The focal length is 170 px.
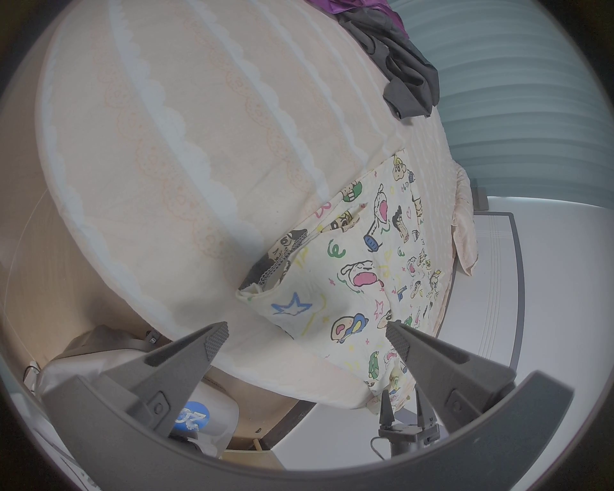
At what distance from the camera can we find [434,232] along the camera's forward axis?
1.310 ft

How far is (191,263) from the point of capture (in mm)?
85

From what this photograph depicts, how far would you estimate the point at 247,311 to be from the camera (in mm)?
106

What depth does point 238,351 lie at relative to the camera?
4.12 inches

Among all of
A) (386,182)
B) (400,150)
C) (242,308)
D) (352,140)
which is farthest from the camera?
(400,150)

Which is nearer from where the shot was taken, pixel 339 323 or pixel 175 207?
pixel 175 207

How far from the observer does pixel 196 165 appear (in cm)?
8.0

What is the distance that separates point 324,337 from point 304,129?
18.3 centimetres

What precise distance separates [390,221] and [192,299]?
0.792 feet

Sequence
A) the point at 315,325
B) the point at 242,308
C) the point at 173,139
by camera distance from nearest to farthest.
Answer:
the point at 173,139
the point at 242,308
the point at 315,325

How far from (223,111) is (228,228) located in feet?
0.260

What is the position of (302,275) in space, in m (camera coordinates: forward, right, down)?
(0.109, -0.003, 0.019)

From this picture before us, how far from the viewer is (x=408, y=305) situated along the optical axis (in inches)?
11.66

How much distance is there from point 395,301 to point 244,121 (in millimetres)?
256

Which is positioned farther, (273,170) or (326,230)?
(326,230)

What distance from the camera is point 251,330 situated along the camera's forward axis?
10.9 cm

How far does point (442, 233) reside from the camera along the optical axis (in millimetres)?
483

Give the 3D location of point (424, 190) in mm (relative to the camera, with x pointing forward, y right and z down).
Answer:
(325, 274, -129)

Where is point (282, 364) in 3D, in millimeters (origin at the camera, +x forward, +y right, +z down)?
(128, -22, 106)

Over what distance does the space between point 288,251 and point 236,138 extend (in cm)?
8.6

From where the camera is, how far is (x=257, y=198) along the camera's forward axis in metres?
0.106

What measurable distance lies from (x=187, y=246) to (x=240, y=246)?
32mm
